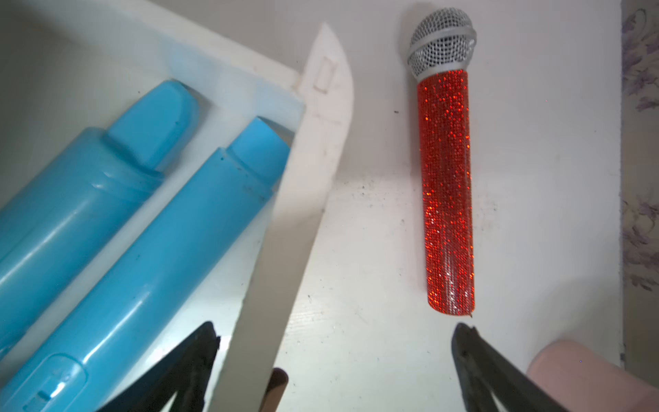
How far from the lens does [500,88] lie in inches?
8.87

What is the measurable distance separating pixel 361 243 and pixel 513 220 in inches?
6.23

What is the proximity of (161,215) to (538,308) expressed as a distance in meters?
0.358

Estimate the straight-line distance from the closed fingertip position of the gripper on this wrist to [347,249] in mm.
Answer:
123

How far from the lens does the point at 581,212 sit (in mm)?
241

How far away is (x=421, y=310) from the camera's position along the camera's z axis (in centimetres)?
22.8

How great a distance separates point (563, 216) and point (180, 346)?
33.5 cm

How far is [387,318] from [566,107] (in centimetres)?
26.9

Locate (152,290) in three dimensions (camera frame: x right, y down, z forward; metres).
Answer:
(-0.121, 0.054, 0.156)

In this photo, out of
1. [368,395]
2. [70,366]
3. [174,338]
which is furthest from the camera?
[368,395]

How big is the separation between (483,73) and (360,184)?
0.156m

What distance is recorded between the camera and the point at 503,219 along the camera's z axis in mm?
232

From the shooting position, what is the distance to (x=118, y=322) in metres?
0.151

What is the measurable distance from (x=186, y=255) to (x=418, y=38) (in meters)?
0.232

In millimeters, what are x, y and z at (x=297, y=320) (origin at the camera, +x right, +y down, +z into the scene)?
(-32, 101, 216)

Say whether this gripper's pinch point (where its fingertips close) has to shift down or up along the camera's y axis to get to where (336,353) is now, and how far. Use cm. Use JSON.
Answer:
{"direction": "down", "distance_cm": 8.3}

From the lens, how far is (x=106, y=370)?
0.501 feet

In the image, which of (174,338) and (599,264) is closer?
(174,338)

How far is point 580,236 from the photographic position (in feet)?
0.795

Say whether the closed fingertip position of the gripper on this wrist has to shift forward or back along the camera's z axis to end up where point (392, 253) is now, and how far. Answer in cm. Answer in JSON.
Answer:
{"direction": "forward", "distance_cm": 12.7}

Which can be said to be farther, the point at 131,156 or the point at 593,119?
the point at 593,119

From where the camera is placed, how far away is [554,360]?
0.766ft

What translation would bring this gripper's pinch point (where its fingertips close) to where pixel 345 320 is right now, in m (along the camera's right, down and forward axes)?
(0.012, 0.053, 0.126)

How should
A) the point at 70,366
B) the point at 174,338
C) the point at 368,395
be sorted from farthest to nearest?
1. the point at 368,395
2. the point at 174,338
3. the point at 70,366

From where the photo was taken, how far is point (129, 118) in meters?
0.158

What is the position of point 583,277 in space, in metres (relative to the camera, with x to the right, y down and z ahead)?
(0.269, 0.072, 0.245)
